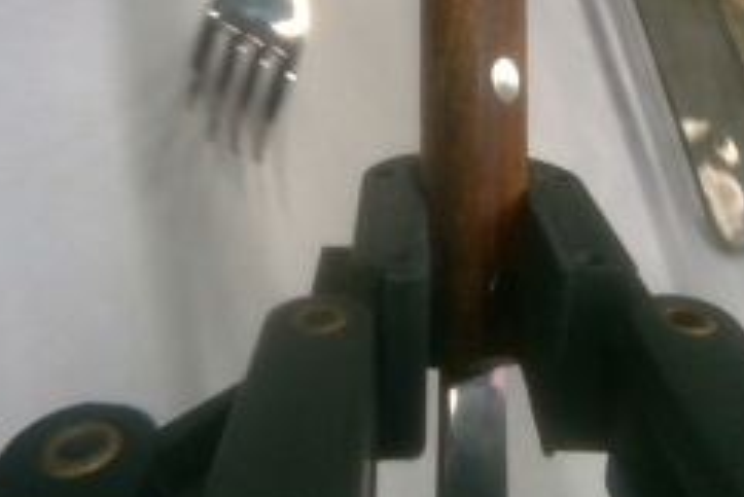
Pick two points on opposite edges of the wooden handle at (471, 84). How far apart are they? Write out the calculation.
True size: about 1.3 cm
Edges: (424, 84), (526, 84)
Size in pixels = 526 - 424 = 102 px
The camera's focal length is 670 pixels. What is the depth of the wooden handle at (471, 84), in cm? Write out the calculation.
Depth = focal length * true size / size in pixels = 670 * 1.3 / 102 = 8.5 cm
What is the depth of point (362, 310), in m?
0.069
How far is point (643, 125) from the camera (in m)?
0.227
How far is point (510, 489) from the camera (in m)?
0.161
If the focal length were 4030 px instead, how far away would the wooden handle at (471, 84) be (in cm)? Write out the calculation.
Depth = focal length * true size / size in pixels = 4030 * 1.3 / 102 = 51.4 cm
